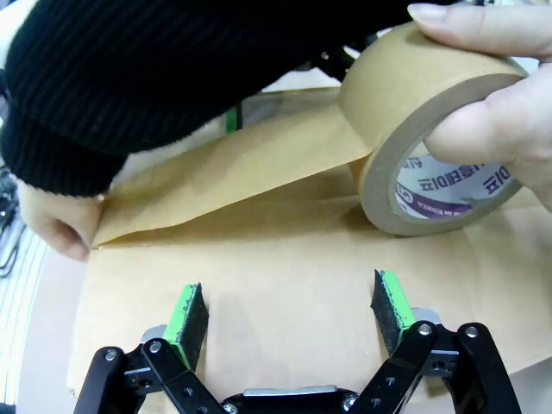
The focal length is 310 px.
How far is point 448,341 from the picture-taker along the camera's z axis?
8.5 cm

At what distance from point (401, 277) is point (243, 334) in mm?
78

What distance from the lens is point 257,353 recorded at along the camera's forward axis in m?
0.124

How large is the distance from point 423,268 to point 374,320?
37mm

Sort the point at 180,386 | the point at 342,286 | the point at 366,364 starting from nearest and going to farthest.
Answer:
1. the point at 180,386
2. the point at 366,364
3. the point at 342,286

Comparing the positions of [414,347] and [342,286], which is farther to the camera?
[342,286]

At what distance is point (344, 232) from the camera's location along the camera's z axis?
160 mm

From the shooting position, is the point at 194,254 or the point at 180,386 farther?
the point at 194,254

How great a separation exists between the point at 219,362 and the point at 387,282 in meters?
0.078

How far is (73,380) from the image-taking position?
4.54 inches

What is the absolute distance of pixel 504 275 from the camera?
0.423 feet

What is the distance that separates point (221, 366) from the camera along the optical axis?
4.79 inches

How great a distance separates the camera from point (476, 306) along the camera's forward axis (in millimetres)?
122

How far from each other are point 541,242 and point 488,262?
45mm

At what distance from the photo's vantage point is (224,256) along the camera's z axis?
0.518ft

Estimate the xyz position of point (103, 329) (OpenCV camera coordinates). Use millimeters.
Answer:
(-89, 60, 136)

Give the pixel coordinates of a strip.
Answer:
(234, 172)

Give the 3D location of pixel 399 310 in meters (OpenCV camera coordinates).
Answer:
(0.044, 0.035, 0.103)
